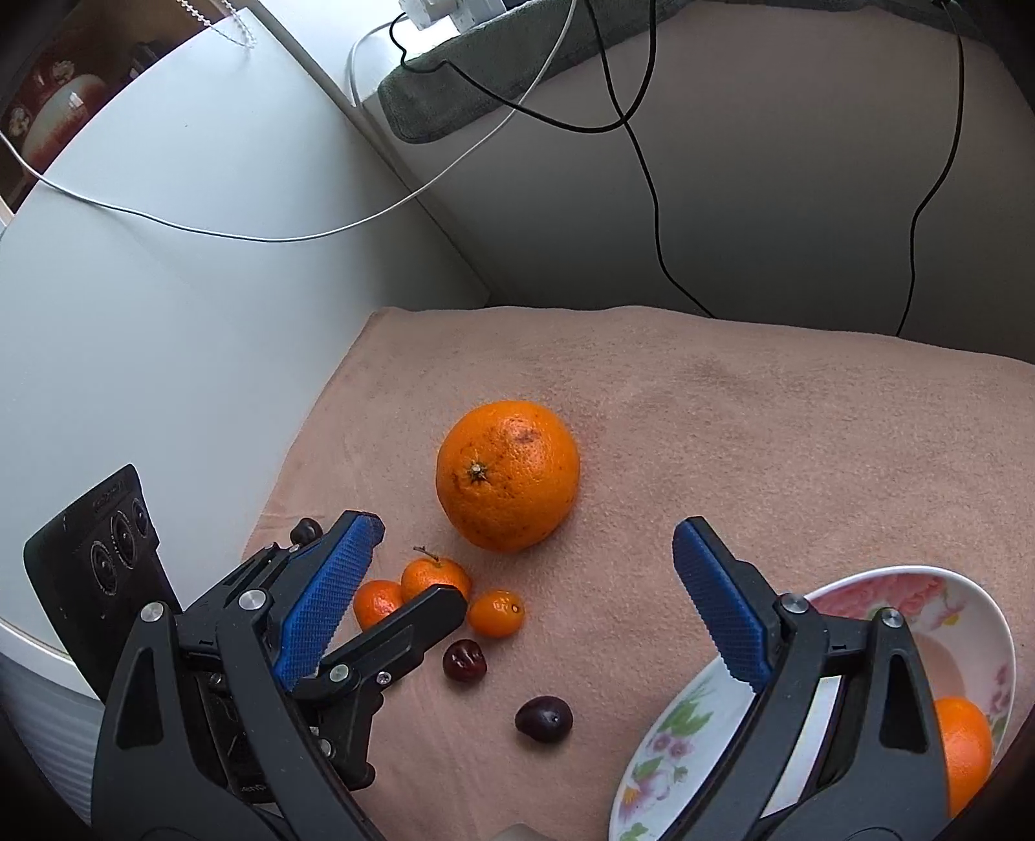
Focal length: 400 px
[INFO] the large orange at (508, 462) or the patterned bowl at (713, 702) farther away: the large orange
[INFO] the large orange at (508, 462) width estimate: 2.6 in
